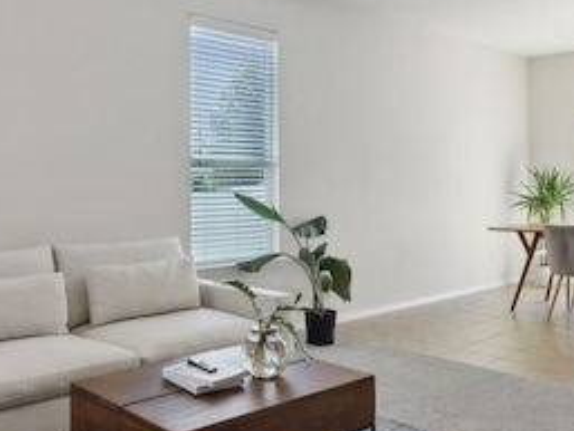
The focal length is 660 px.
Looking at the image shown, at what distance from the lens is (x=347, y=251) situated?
18.8 ft

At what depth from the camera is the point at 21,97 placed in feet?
11.6

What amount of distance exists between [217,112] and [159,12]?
82 cm

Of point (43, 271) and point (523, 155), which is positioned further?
point (523, 155)

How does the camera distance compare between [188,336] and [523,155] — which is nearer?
[188,336]

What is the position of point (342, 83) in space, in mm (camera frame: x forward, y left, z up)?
(5677, -448, 1122)

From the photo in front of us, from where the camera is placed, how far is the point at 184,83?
4410 millimetres

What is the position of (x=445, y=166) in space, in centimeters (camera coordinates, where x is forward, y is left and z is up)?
(697, -157, 51)

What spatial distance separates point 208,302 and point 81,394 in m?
1.66

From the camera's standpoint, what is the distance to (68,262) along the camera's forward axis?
3.52 metres

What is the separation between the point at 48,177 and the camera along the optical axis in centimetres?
368

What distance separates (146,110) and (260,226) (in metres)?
1.33

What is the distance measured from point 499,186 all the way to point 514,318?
2257mm

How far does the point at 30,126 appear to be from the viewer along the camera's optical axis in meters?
3.59

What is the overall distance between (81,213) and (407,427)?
7.00 feet

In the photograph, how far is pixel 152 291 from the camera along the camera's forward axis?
359cm

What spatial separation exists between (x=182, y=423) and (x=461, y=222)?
5.64m

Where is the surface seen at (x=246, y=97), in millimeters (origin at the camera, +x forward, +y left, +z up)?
(4895, 316, 882)

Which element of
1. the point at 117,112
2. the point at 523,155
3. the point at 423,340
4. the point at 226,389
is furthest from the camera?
the point at 523,155

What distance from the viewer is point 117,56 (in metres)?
4.01

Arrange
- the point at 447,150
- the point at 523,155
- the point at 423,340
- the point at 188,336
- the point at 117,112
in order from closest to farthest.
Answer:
the point at 188,336 < the point at 117,112 < the point at 423,340 < the point at 447,150 < the point at 523,155

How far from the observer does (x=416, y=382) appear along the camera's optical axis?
3996 millimetres

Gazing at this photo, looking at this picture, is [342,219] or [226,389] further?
[342,219]
